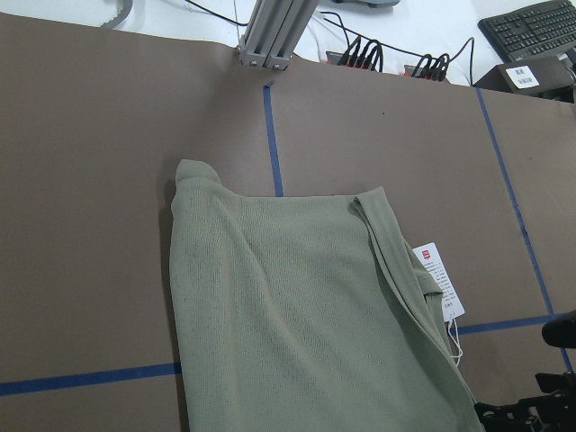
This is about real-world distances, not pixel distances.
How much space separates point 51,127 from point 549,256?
702 millimetres

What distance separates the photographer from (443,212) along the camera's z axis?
60.0cm

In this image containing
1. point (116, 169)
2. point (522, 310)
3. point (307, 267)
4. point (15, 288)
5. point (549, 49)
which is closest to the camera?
point (15, 288)

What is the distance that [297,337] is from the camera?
0.45 m

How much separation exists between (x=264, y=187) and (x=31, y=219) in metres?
0.25

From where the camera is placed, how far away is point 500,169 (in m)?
0.68

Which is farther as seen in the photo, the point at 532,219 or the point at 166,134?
the point at 532,219

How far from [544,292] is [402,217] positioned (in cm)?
25.1

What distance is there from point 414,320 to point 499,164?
0.34 m

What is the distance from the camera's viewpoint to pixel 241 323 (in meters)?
0.43

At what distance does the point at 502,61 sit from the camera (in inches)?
38.63

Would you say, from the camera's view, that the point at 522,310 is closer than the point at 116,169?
No

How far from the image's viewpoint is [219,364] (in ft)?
1.32

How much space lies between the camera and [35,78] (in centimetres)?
45.3

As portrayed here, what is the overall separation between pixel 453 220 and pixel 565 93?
0.56m

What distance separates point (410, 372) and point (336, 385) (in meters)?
0.10

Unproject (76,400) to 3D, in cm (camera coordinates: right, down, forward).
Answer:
(-18.4, 15.8, 36.2)

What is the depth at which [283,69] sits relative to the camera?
58.0cm

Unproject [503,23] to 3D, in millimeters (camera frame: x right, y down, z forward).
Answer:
(521, -472, 1011)

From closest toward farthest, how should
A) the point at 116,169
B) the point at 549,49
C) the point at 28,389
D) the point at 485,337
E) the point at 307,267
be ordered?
the point at 28,389 < the point at 116,169 < the point at 307,267 < the point at 485,337 < the point at 549,49

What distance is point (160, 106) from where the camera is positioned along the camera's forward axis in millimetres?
498

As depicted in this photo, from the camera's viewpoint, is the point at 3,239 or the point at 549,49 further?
the point at 549,49

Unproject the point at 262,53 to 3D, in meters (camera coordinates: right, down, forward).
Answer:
(-0.034, -0.215, 0.545)
